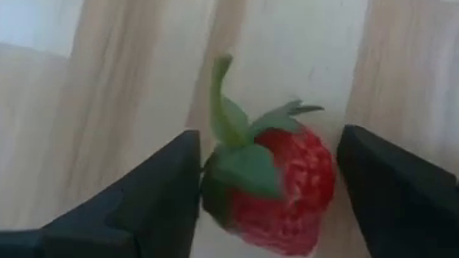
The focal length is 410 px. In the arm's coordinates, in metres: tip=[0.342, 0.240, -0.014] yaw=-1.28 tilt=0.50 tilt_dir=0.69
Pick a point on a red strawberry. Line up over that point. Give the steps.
Red strawberry: at (274, 188)
Where the gripper would land: (275, 144)
Error right in the image ≈ 0.002 m
Error up in the image ≈ -0.008 m
Image right, in the arm's axes = (cos(yaw), sin(yaw)) = (cos(-1.28), sin(-1.28)) = (0.287, -0.958)
Image up, in the arm's axes = (-sin(yaw), cos(yaw)) = (0.958, 0.287)
Move = error right · image right + error up · image up = 0.002 · (0.287, -0.958) + (-0.008) · (0.958, 0.287) = (-0.007, -0.004) m
Goal = tip + move = (0.342, 0.240) + (-0.007, -0.004) = (0.335, 0.236) m
Length of the move = √((-0.007)² + (-0.004)²) = 0.008 m
Lined up before moving (within 0.02 m)? 0.008 < 0.02, so yes
